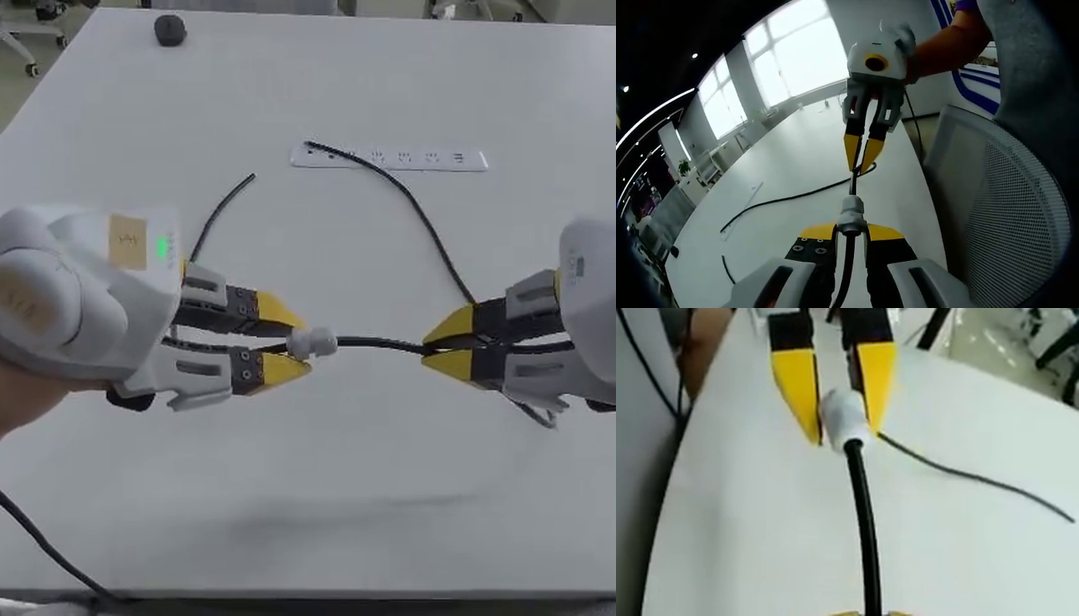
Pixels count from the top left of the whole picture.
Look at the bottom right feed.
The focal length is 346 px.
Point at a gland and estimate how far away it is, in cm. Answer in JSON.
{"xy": [847, 421], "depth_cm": 15.5}
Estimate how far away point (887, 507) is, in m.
0.347
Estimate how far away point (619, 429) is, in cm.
22.9
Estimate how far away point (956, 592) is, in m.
0.302
